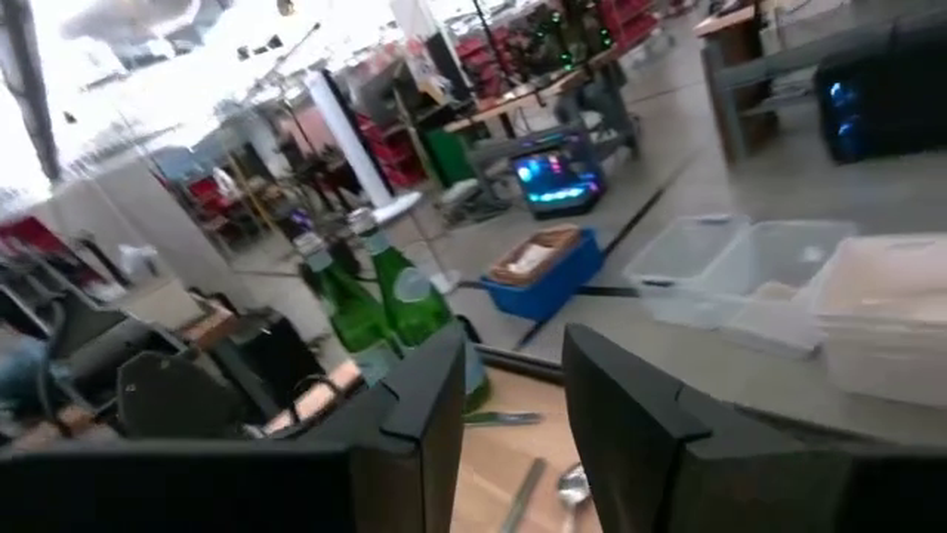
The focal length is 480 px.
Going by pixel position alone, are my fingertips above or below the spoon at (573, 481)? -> above
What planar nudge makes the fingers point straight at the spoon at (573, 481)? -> right 8.9 cm and down 30.6 cm
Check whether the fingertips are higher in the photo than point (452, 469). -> yes
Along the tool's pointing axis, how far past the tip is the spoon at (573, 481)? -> 26.6 cm
